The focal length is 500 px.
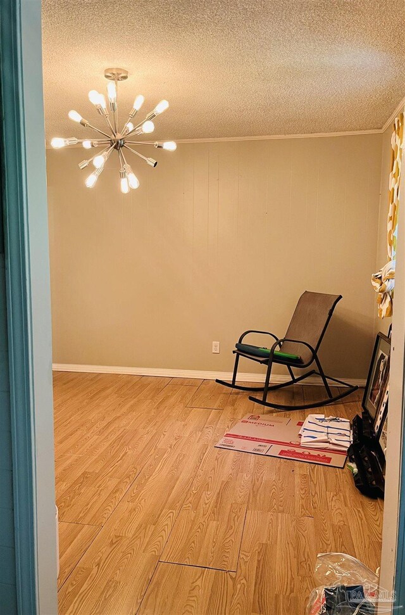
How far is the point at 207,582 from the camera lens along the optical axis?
6.23 feet

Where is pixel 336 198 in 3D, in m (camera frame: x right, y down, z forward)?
(1.23, -1.00, 4.59)

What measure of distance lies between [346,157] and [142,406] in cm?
285

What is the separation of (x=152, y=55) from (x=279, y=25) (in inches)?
30.1

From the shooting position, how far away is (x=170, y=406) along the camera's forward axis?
4105mm

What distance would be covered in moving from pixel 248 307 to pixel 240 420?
55.3 inches

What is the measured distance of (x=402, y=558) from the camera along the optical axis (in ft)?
4.01

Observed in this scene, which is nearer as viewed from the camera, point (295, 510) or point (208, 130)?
point (295, 510)

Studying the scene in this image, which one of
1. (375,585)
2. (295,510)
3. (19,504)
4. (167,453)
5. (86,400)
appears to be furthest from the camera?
(86,400)

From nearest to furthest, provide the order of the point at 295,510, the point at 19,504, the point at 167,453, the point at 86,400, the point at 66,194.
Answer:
the point at 19,504
the point at 295,510
the point at 167,453
the point at 86,400
the point at 66,194

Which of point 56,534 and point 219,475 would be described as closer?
point 56,534

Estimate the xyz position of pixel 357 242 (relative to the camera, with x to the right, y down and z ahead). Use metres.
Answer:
(1.42, -0.59, 4.59)

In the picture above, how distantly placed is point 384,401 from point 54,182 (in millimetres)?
3790

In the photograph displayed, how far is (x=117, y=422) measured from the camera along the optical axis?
3.72 meters

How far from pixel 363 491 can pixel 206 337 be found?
8.45 feet

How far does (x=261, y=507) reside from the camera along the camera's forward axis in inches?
98.0

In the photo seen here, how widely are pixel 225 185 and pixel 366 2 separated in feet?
8.82

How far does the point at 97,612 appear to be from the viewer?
174cm

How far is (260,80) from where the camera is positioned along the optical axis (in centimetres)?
317

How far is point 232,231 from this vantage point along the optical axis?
482 cm

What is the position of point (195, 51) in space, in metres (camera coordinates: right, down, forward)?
(-0.04, -1.40, 2.73)

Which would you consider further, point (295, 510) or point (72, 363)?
point (72, 363)

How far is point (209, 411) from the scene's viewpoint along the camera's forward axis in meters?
3.98
